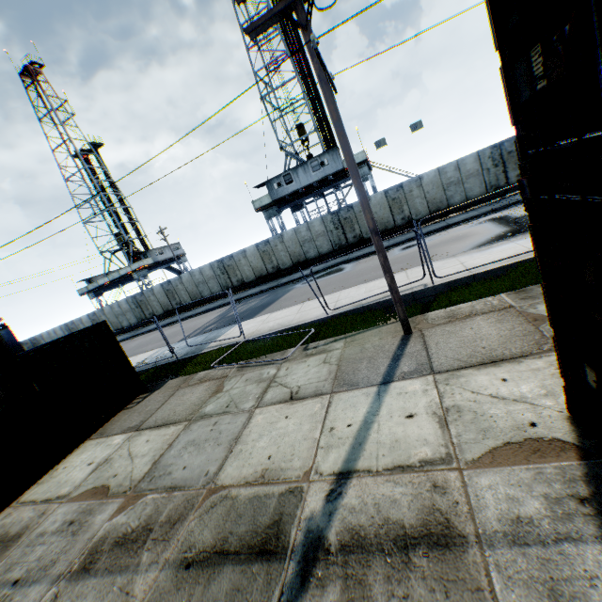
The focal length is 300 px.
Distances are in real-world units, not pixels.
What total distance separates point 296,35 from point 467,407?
3422 cm

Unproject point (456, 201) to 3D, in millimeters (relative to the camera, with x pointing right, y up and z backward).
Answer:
(10715, 6831, -20719)

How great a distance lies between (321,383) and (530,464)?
408cm

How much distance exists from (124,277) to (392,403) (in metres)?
46.2

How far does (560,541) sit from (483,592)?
0.84 metres

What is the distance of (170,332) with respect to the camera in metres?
22.8

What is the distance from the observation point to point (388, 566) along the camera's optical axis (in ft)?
10.00

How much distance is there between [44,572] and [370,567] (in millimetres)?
5331

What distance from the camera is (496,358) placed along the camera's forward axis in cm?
534

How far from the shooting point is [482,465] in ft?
12.0

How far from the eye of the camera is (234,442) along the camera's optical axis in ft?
19.9

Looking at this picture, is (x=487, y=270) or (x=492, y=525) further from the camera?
(x=487, y=270)

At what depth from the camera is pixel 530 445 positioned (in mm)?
3641

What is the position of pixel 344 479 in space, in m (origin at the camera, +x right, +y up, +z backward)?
(0.61, -2.50, -4.23)

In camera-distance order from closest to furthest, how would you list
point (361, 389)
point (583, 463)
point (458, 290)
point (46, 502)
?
point (583, 463) → point (361, 389) → point (46, 502) → point (458, 290)

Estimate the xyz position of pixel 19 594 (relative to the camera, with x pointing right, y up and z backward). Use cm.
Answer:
(-430, -447, -459)

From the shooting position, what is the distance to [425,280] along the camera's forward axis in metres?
10.6

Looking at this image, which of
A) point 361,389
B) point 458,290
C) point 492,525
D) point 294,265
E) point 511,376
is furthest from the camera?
point 294,265

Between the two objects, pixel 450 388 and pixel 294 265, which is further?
pixel 294 265

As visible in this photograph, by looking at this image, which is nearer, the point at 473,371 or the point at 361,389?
the point at 473,371

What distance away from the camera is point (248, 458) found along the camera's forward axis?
214 inches

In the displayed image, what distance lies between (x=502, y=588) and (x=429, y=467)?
4.46ft

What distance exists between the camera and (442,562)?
2.90 metres
